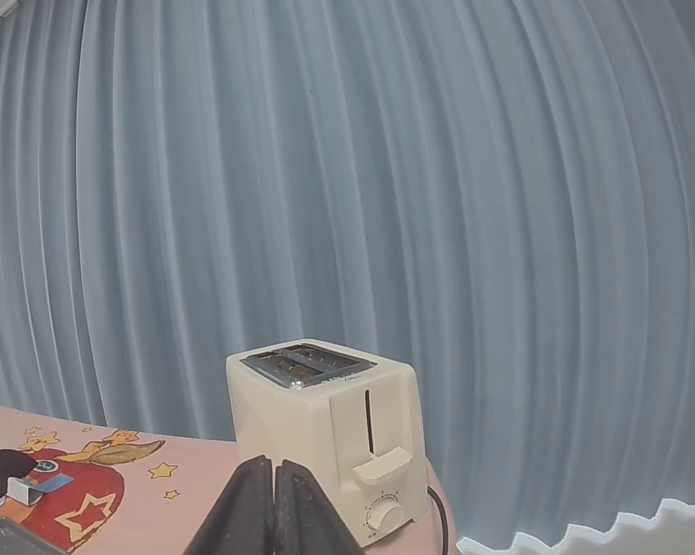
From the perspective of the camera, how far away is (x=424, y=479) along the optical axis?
0.967 feet

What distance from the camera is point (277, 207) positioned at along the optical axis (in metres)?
0.945

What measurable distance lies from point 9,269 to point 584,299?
2.247 metres

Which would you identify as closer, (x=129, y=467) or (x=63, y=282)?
(x=129, y=467)

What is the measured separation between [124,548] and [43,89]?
1.772 m

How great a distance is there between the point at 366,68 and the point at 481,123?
0.365 meters

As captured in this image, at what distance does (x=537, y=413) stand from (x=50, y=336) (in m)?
1.844

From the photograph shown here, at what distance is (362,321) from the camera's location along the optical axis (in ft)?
3.091

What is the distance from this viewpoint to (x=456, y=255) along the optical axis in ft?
3.045

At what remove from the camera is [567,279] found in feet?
2.940

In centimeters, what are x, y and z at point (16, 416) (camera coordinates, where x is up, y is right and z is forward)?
(-32.8, -75.4, 51.5)

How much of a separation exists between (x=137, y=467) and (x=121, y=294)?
87.7cm

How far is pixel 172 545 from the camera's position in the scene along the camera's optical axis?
0.245 meters

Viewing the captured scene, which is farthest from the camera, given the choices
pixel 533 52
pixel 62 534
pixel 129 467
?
pixel 533 52

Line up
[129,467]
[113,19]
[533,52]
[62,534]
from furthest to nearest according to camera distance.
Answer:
[113,19] → [533,52] → [129,467] → [62,534]

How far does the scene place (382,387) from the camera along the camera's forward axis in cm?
27.5

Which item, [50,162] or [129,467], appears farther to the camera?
[50,162]

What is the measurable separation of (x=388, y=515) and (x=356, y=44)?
112.2 cm

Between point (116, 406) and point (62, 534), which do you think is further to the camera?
point (116, 406)

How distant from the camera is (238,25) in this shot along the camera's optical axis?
957 millimetres

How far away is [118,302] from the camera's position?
1048 mm

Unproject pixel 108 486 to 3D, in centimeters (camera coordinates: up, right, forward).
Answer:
(-27.9, -30.1, 32.7)

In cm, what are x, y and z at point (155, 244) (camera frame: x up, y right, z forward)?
(11.8, -65.2, 104.1)
